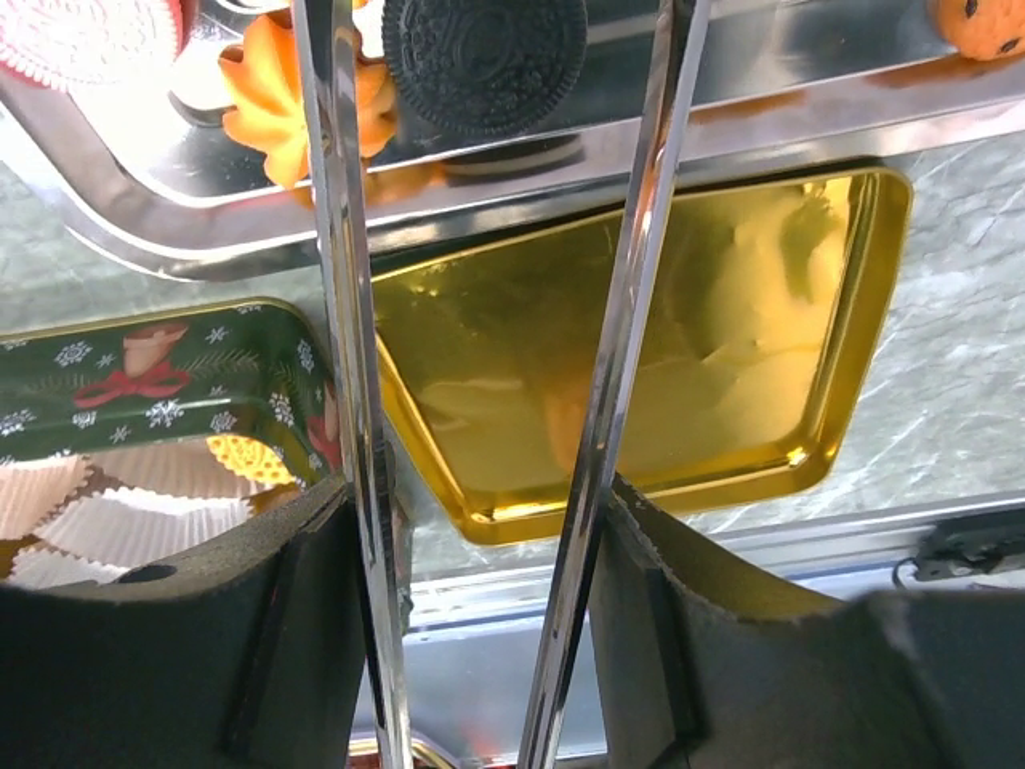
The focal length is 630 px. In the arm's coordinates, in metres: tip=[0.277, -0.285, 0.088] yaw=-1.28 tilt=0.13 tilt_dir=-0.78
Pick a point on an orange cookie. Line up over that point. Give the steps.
Orange cookie: pixel (984, 31)
Where the gripper would land: (467, 268)
Gap right in the image ≈ 0.128 m
Gap up in the image ≈ 0.070 m
Image right, in the arm's axes = (cos(yaw), sin(yaw)) = (cos(-1.28), sin(-1.28)) = (0.287, -0.958)
Image up, in the arm's axes = (-sin(yaw), cos(yaw)) = (0.958, 0.287)
Move = gap right × image right + gap up × image up = 0.128 × (0.287, -0.958) + 0.070 × (0.958, 0.287) = (0.104, -0.103) m
Goal = tip + move = (0.277, -0.285) + (0.104, -0.103) = (0.381, -0.388) m
Length of the move = √(0.104² + (-0.103)²) = 0.146 m
Lined up before the move (within 0.02 m)? 0.146 ≥ 0.02, so no
